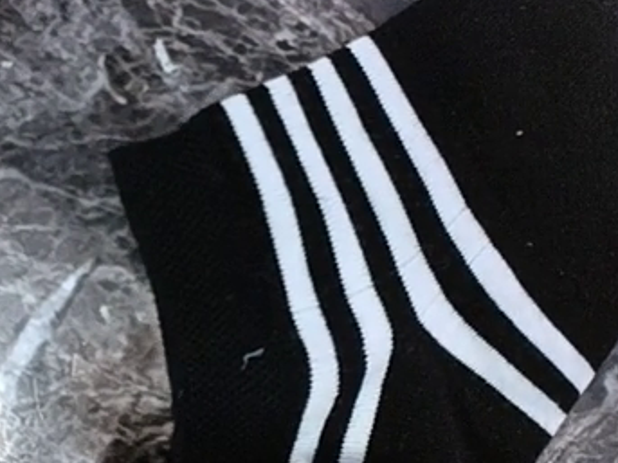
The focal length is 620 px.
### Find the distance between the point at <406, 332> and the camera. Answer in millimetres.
99

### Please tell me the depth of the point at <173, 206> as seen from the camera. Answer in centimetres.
9.4

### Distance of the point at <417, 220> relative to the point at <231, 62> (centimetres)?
3.9

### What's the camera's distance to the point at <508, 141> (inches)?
4.1

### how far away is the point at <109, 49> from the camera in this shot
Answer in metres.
0.092

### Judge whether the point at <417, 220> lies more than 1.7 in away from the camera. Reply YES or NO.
YES

